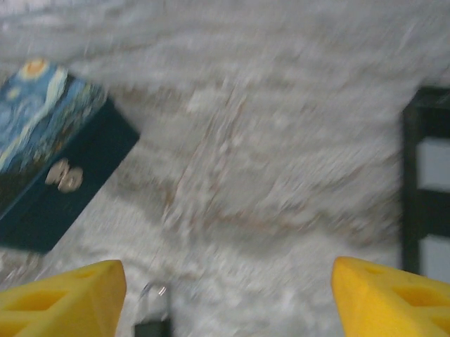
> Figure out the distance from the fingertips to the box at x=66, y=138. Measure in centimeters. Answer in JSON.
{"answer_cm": 22}
